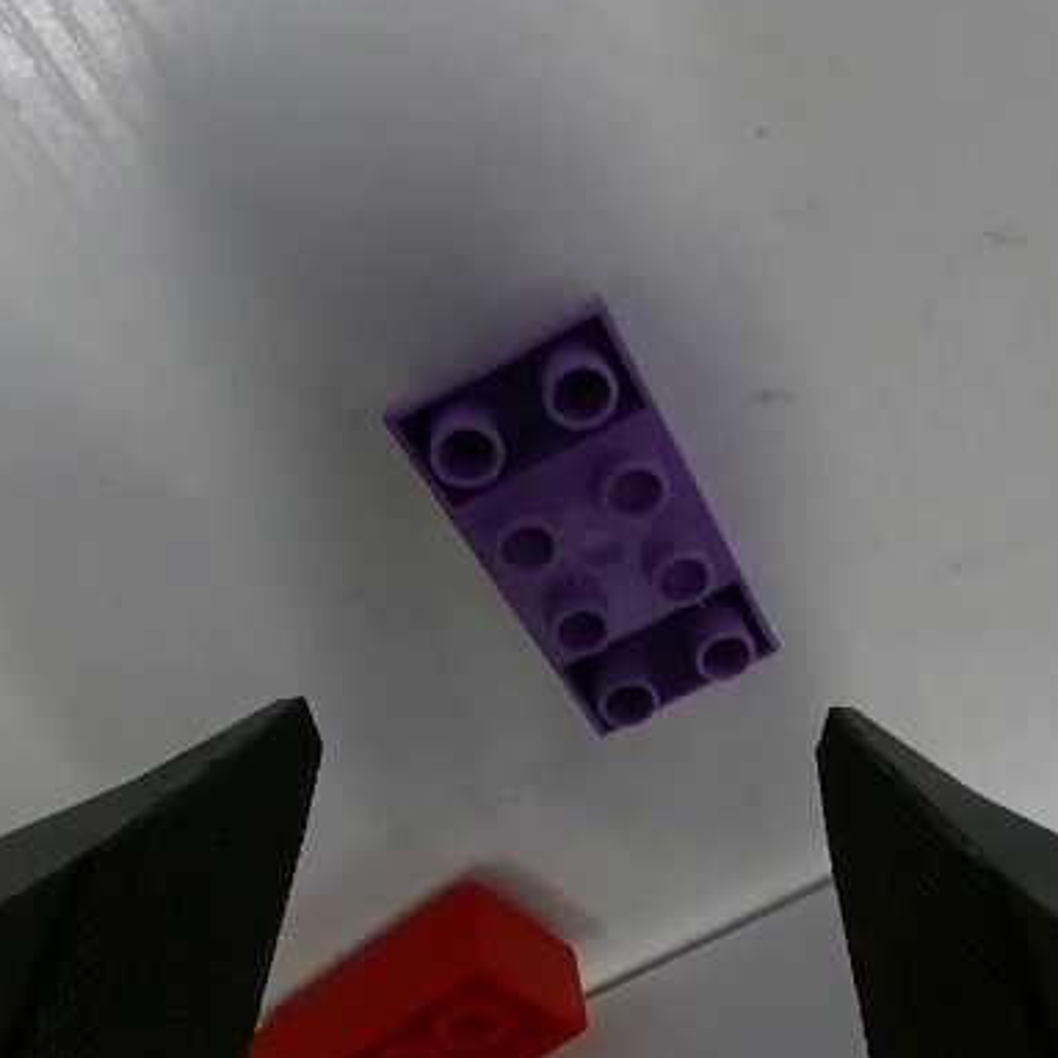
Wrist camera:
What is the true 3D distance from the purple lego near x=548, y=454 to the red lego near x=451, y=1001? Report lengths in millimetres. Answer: Approximately 108 mm.
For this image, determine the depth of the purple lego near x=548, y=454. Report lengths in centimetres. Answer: It's about 13.7 cm away.
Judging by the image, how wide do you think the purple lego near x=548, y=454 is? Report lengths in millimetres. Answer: I'd estimate 29 mm.
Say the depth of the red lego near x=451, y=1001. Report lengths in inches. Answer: Somewhere near 7.6 in.
